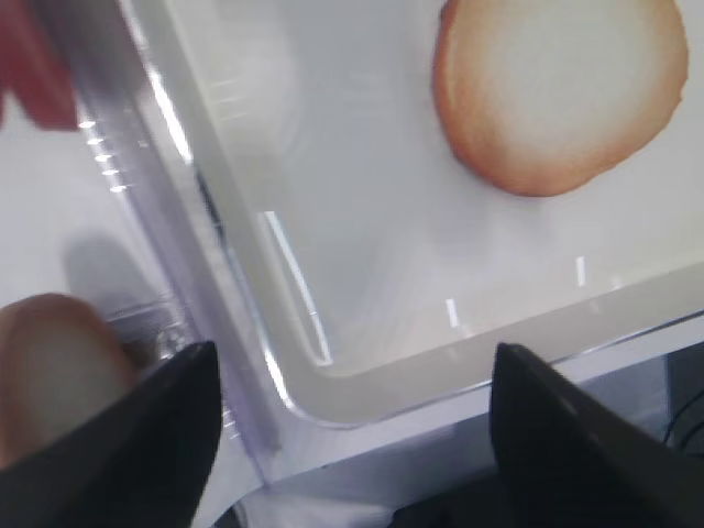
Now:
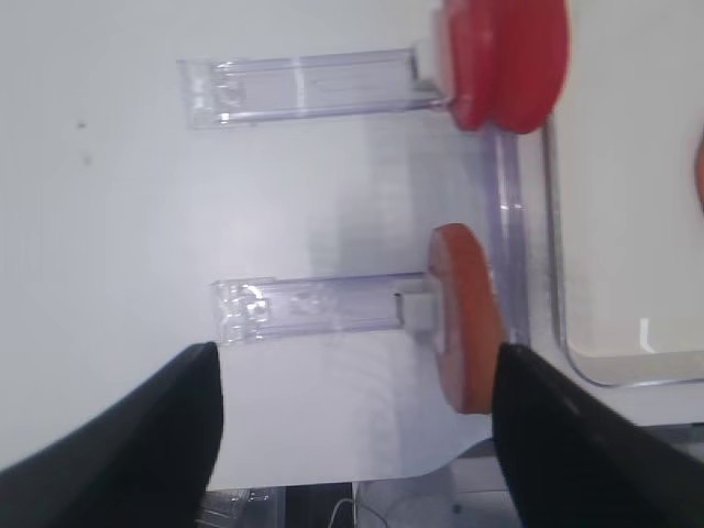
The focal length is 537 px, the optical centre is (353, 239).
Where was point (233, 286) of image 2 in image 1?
out of view
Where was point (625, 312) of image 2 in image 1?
[379, 313]
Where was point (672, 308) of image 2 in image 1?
[440, 292]
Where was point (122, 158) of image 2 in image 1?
out of view
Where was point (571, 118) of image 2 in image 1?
[225, 52]
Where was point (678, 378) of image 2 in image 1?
[451, 392]
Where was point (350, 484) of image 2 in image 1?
out of view
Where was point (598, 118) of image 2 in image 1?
[269, 44]
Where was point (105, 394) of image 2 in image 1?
out of view
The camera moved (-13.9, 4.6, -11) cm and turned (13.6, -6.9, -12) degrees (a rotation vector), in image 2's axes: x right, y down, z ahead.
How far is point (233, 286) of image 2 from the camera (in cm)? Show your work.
Match in image 1: out of view, so can't triangulate
Depth ≈ 32.2 cm
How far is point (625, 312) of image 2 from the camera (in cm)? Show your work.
Match in image 1: (379, 313)
Lens distortion: small
Without the rotation = (379, 313) rotated by (-13.6, 6.9, 12) degrees = (417, 462)
Parallax in x = 417 − 625 = -208 px
Pixels from centre = 417 − 353 = 64 px
Depth = (focal length × move right − pixels from centre × move ahead) ÷ parallax = (537 × (-13.9) − 64 × (-11)) ÷ (-208) = (-7464.3 − (-704)) ÷ (-208) = -6760.3 ÷ (-208) = 32.5 cm
